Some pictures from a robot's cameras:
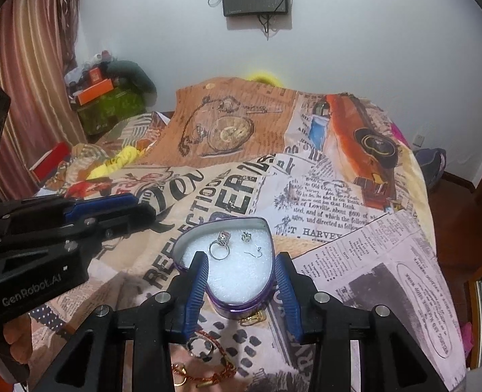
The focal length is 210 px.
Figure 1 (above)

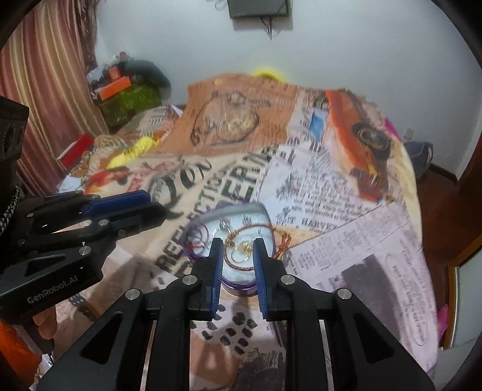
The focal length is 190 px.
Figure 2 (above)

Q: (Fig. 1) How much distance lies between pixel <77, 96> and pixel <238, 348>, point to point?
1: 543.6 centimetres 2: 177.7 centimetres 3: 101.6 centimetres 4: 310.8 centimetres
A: 2: 177.7 centimetres
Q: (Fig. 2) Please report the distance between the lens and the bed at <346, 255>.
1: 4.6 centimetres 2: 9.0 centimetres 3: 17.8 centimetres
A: 3: 17.8 centimetres
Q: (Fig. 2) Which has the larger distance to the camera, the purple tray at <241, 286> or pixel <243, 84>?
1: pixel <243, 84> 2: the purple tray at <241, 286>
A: 1: pixel <243, 84>
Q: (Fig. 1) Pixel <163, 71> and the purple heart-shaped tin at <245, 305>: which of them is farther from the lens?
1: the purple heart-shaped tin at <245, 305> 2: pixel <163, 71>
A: 2: pixel <163, 71>
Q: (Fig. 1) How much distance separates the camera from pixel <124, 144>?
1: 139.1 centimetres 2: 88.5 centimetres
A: 2: 88.5 centimetres
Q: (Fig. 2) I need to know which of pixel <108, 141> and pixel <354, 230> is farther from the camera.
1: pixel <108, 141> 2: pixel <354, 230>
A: 1: pixel <108, 141>
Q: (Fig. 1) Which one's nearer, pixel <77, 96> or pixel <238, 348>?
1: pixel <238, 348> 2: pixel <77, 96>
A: 1: pixel <238, 348>
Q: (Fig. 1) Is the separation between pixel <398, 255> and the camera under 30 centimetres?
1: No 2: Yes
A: 2: Yes
